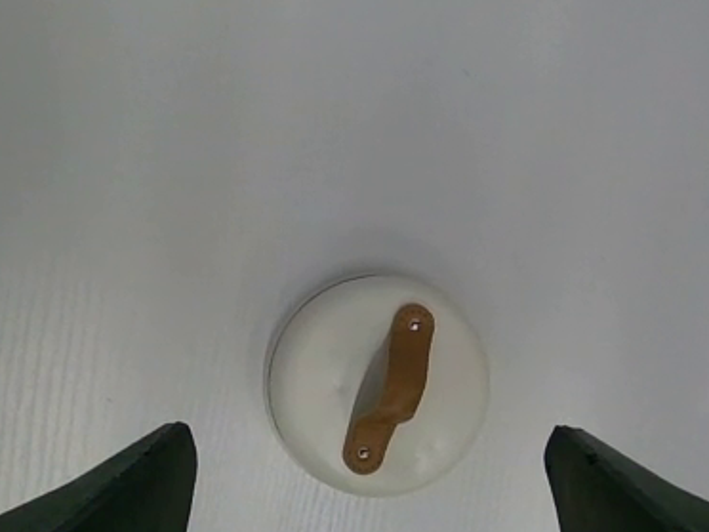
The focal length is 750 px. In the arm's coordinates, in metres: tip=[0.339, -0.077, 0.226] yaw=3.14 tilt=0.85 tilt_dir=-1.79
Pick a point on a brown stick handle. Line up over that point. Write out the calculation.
Brown stick handle: pixel (410, 334)
Where the gripper would land: (275, 370)
Error right in the picture ≈ 0.060 m
Error up in the picture ≈ 0.017 m
Picture right, in the arm's axes = (cos(yaw), sin(yaw)) = (cos(3.14), sin(3.14)) = (-1.000, 0.002)
Picture up, in the arm's axes = (-sin(yaw), cos(yaw)) = (-0.002, -1.000)
Move = error right × picture right + error up × picture up = 0.060 × (-1.000, 0.002) + 0.017 × (-0.002, -1.000) = (-0.060, -0.017) m
New position = tip + move = (0.339, -0.077) + (-0.060, -0.017) = (0.279, -0.094) m
Distance to move = √((-0.060)² + (-0.017)²) = 0.062 m
Already lined up (within 0.02 m)? 0.062 ≥ 0.02, so no
